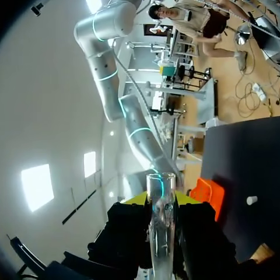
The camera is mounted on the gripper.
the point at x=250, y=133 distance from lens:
0.25 m
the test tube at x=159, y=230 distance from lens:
0.09 m
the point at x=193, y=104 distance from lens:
3.13 m
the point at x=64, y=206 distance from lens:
1.82 m
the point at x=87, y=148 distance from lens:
2.99 m
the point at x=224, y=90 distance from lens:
1.48 m
